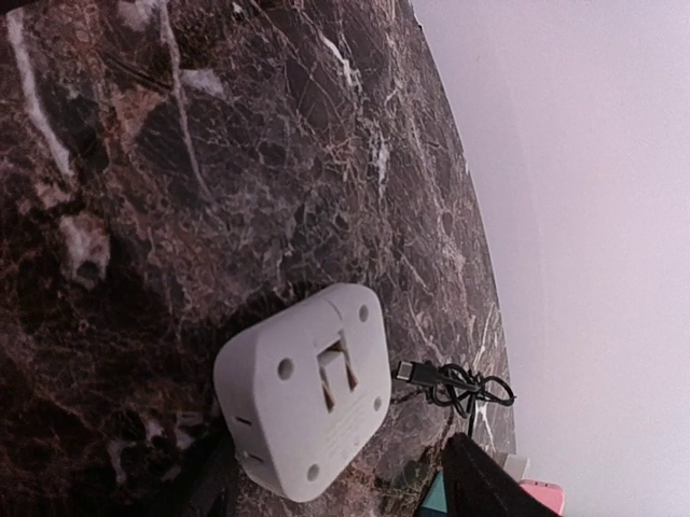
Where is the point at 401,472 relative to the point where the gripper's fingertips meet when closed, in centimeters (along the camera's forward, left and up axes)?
(8.7, -3.4, -6.3)

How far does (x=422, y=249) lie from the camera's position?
19.4 centimetres

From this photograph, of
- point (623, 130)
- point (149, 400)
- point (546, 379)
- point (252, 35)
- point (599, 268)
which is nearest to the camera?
point (149, 400)

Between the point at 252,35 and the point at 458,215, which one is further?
the point at 458,215

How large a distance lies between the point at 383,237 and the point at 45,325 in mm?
135

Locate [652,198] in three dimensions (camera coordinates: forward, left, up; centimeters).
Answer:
(22.3, -25.9, 5.0)

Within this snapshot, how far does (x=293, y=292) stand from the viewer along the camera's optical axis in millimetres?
121

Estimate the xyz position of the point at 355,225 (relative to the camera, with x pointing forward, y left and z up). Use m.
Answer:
(0.148, -0.008, 0.014)

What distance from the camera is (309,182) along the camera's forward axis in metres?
0.13

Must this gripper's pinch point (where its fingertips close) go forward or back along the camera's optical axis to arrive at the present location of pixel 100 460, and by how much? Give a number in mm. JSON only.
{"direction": "back", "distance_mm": 25}

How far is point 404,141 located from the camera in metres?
0.18

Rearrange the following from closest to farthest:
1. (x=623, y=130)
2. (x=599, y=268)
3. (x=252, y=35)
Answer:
(x=252, y=35) < (x=623, y=130) < (x=599, y=268)

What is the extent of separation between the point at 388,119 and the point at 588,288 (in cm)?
27.5

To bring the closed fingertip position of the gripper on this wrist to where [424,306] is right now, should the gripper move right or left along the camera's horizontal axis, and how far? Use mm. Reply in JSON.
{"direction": "right", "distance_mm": 45}

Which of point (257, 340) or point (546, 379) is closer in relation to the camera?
point (257, 340)

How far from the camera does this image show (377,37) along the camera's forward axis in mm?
168

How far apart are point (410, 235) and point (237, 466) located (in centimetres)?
13.3

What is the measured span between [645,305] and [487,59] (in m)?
0.28

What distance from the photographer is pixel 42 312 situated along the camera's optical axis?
0.06 meters

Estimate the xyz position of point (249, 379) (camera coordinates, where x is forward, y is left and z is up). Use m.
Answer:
(0.084, 0.021, -0.029)

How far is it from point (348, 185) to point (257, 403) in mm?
92

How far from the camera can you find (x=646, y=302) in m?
0.27

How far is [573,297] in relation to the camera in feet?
1.05

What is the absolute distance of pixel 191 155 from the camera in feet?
0.30

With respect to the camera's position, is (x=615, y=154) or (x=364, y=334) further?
(x=615, y=154)

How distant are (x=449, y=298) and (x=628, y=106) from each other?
0.20 m

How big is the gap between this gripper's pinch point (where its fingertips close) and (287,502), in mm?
45
